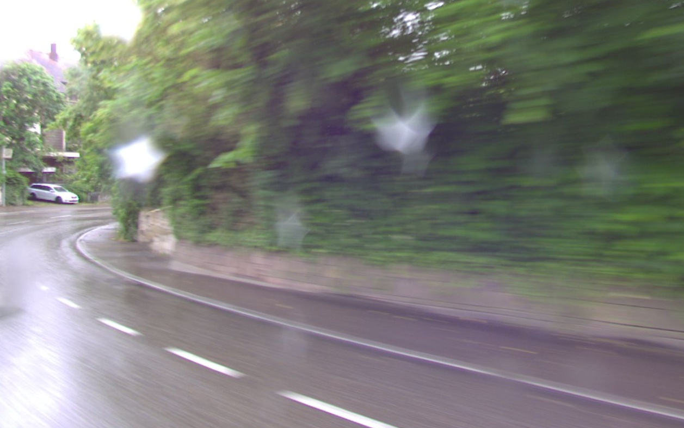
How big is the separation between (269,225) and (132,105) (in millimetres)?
4926

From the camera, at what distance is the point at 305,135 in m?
8.29

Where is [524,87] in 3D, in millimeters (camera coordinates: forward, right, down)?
(5807, 1970, -1321)

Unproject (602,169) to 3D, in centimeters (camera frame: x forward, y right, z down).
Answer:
(544, 262, -44)

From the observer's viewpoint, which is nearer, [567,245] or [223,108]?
[567,245]

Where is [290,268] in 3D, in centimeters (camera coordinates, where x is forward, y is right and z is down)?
(920, -87, 89)

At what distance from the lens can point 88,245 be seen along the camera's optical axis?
17297 mm

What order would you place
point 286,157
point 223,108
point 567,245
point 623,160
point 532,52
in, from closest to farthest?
point 532,52 < point 623,160 < point 567,245 < point 223,108 < point 286,157

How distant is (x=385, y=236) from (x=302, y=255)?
5.95 ft

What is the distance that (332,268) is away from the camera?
8.35 metres

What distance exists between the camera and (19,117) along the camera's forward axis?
40112 millimetres

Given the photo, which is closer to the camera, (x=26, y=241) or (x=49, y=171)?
(x=26, y=241)

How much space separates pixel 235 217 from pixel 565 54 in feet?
22.7

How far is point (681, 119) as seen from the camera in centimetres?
494

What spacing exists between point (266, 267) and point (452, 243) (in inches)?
155

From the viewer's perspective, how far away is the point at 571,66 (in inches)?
206

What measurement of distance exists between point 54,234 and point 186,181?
1413cm

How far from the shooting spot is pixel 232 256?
10.5m

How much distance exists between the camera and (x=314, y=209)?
852 cm

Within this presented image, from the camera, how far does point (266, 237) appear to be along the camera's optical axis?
9552 millimetres

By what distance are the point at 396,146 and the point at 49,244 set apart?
48.2 feet

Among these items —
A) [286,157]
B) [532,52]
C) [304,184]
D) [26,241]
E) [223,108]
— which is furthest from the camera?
[26,241]

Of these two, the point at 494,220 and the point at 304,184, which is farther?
the point at 304,184
